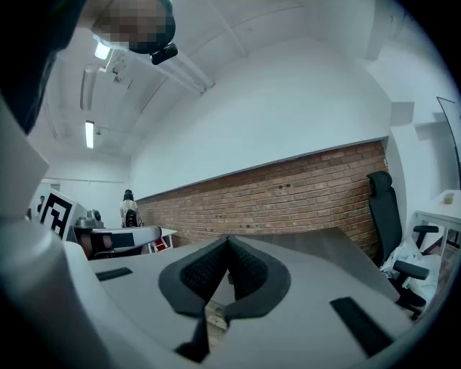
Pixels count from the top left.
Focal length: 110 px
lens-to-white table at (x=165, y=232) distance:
147.3 cm.
